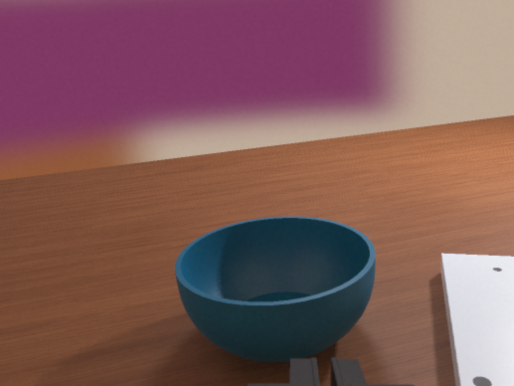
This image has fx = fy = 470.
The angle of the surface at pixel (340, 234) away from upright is 2°.
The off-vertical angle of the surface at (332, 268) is 28°.
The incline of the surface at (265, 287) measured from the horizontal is 43°.
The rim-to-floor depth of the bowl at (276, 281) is 65 millimetres.
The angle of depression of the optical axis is 18°.
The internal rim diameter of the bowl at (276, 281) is 153 millimetres.
